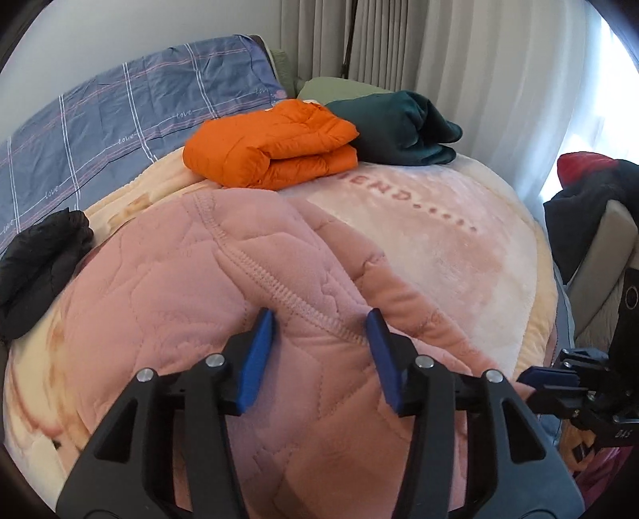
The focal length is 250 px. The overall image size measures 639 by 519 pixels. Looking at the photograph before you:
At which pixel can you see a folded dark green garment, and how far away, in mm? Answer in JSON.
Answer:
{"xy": [395, 127], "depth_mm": 355}

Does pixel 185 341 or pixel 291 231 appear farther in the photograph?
pixel 291 231

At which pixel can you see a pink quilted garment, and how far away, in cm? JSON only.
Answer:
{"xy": [191, 279], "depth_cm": 11.7}

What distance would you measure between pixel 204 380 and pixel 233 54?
123.0cm

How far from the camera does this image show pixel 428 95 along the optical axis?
80.9 cm

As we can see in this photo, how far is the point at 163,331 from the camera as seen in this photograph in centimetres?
9.7

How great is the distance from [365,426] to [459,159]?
57.8cm

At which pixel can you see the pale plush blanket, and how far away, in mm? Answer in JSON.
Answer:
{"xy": [459, 255], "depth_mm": 257}

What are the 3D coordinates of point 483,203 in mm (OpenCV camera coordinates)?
(273, -84, 338)

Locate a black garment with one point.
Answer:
(36, 260)

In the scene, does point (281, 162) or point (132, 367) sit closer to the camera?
point (132, 367)

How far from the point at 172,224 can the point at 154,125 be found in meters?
0.855

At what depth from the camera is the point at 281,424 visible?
85 mm

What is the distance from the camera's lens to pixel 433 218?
29.6cm

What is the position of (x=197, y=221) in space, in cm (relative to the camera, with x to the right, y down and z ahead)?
(-7.7, -2.0, 14.3)

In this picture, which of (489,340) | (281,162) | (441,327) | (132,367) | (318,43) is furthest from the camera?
(318,43)

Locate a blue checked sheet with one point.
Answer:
[119,111]

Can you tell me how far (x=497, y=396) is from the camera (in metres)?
0.051

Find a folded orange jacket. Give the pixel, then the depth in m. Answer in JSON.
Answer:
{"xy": [271, 151], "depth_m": 0.295}

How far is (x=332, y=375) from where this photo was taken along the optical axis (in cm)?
10.2

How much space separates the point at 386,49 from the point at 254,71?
1.939 ft

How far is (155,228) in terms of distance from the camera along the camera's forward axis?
13.6 centimetres

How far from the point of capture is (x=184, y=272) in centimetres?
11.8
